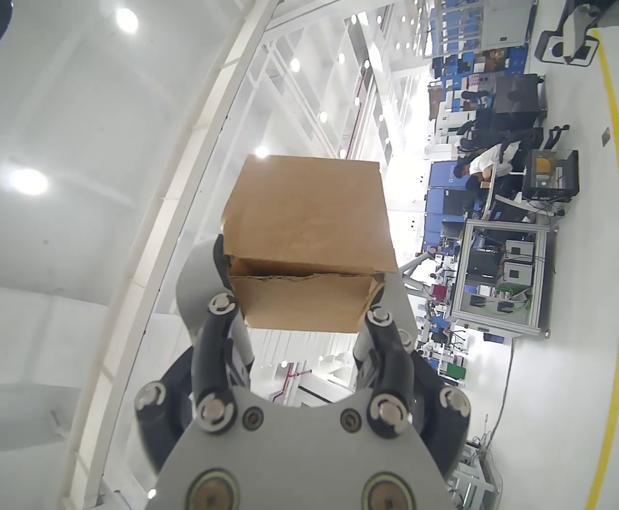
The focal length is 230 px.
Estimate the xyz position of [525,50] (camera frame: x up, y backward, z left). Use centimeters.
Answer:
(412.2, -393.7, -442.4)

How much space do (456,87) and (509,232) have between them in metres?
6.280

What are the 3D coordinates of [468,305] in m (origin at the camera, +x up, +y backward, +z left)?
(-0.558, -2.635, -1.950)

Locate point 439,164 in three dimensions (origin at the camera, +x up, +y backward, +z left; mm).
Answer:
(3010, -7245, -4400)

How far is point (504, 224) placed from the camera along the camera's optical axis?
2.571 metres

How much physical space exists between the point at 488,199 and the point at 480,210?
1.084ft

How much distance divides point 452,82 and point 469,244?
6.711m

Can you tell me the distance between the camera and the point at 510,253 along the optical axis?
2.493 meters

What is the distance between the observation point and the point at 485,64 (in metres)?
5.834

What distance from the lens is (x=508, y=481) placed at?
211.5 cm

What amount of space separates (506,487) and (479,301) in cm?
201.0

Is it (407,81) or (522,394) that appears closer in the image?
(522,394)

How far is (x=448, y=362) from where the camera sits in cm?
631.0

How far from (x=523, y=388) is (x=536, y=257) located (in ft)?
4.970

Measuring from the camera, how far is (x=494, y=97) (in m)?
3.306

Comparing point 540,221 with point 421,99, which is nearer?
point 540,221

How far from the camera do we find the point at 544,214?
92.34 inches

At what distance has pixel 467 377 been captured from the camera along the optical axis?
5.391 metres

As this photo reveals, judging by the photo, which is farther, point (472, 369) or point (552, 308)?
point (472, 369)

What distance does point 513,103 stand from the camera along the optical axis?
310.7 centimetres

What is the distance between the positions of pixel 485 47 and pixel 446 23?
3.505 ft

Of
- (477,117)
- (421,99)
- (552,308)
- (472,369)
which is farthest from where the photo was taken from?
(421,99)

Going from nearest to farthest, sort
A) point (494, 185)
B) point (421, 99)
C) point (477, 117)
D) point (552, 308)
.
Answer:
point (552, 308), point (494, 185), point (477, 117), point (421, 99)
